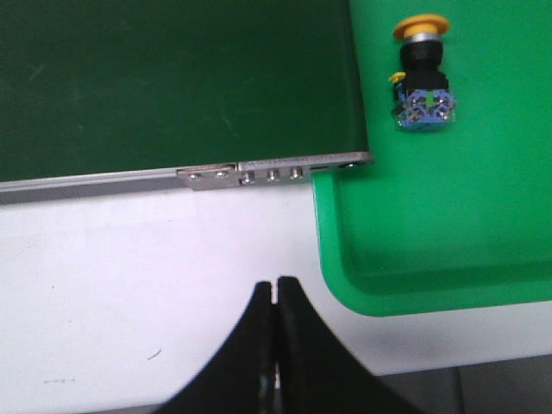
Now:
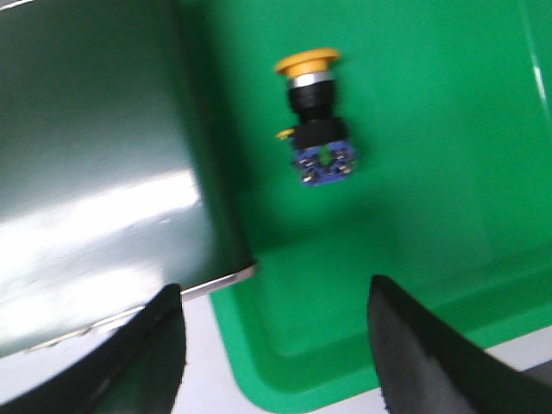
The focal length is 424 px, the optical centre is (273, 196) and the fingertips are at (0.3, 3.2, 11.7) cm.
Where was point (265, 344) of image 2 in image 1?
[350, 255]
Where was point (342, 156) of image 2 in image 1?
[444, 104]
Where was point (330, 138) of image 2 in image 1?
[436, 86]
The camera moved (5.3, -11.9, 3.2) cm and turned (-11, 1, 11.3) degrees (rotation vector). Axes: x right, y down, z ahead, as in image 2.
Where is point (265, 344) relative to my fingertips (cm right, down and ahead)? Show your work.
In image 1: (350, 255)
Lens distortion: small
Corrected for the turn = (350, 255) rotated by (11, -1, -11.3) degrees = (344, 158)
Disparity in y = 158 - 344 = -186 px
Pixels from centre = 158 - 196 = -38 px
Depth = (focal length × move down - pixels from centre × move ahead) / disparity = (424 × (-11.9) - (-38) × 3.2) / (-186) = (-5045.6 - (-121.6)) / (-186) = -4924 / (-186) = 26.5 cm
Right of the camera = (x - centre x) × depth / focal length = (265 - 273) × 26.5 / 424 = -0.5 cm
Down from the camera = (y - centre y) × depth / focal length = (344 - 196) × 26.5 / 424 = 9.2 cm
From the fingertips = (right, down, depth) - fingertips = (-0.5, 9.2, 26.5) - (0.3, 3.2, 11.7) = (-0.8, 6.0, 14.8) cm
Would closing now pinch that exact spot? no
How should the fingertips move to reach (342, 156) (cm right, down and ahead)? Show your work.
In image 1: (444, 104)
Lens distortion: small
Corrected for the turn = (444, 104) rotated by (11, -1, -11.3) degrees = (416, -19)
Disparity in y = -19 - 156 = -175 px
Pixels from centre = -19 - 196 = -215 px
Depth = (focal length × move down - pixels from centre × move ahead) / disparity = (424 × (-11.9) - (-215) × 3.2) / (-175) = (-5045.6 - (-688)) / (-175) = -4357.6 / (-175) = 24.9 cm
Right of the camera = (x - centre x) × depth / focal length = (342 - 273) × 24.9 / 424 = 4.1 cm
Down from the camera = (y - centre y) × depth / focal length = (156 - 196) × 24.9 / 424 = -2.3 cm
From the fingertips = (right, down, depth) - fingertips = (4.1, -2.3, 24.9) - (0.3, 3.2, 11.7) = (3.8, -5.5, 13.2) cm
Would closing now pinch that exact spot? no
